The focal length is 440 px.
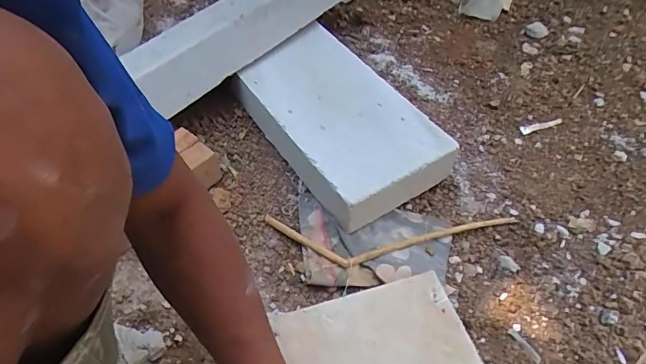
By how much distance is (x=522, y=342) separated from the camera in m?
0.540

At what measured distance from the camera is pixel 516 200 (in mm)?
671

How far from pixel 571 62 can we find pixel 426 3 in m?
0.340

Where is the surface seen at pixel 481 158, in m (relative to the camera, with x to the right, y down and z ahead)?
(0.264, -0.040, 0.730)

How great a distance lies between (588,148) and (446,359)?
46.6cm

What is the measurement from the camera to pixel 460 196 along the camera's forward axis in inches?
26.65

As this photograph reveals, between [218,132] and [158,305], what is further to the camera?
[218,132]

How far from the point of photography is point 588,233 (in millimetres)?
641

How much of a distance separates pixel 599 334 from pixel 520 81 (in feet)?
1.611

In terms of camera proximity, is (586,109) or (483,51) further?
(483,51)

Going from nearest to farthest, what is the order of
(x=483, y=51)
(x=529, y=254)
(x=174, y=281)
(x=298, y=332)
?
(x=174, y=281)
(x=298, y=332)
(x=529, y=254)
(x=483, y=51)

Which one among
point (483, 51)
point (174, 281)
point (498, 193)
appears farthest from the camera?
point (483, 51)

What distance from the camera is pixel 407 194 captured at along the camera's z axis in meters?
0.636

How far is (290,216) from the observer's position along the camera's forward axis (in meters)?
0.648

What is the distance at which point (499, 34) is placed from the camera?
940 mm

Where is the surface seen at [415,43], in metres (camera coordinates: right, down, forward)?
(0.189, -0.284, 0.899)

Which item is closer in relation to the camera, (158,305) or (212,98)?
(158,305)

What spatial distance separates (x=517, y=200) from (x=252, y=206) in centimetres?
40.4

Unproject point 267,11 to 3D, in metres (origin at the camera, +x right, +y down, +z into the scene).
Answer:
(-0.090, -0.276, 0.706)

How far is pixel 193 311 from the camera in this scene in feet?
1.250

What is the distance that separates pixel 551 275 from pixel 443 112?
334 mm

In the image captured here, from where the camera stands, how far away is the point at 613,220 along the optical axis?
658 mm

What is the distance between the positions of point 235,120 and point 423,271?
0.403m
